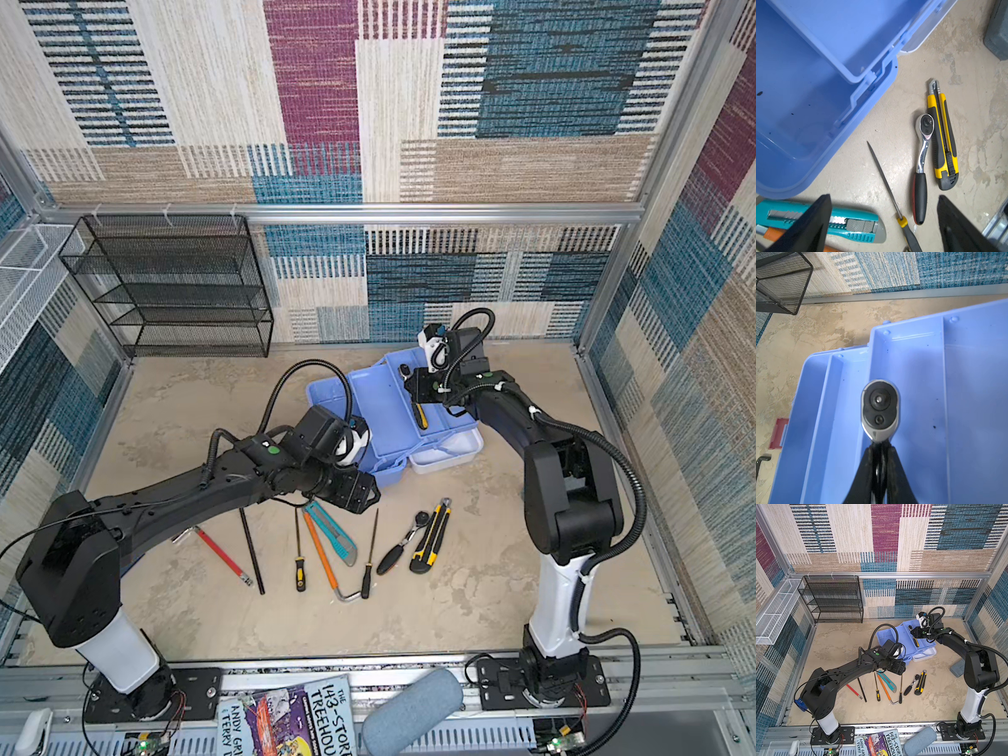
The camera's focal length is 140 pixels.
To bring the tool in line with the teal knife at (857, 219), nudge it left.
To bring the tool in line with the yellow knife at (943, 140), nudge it right.
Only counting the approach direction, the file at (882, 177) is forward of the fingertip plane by 0.09 meters.
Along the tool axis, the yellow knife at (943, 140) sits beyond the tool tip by 0.13 meters.
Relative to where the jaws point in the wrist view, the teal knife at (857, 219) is 0.10 meters down.
